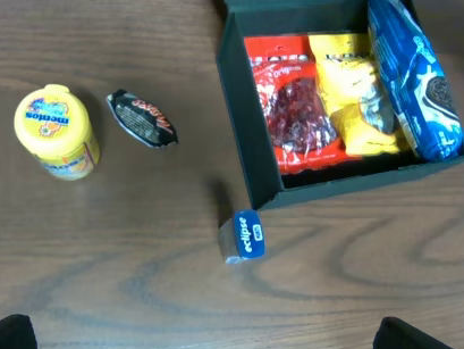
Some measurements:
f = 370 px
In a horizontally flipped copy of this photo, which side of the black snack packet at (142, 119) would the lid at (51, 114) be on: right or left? Right
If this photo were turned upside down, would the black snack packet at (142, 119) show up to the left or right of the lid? Left
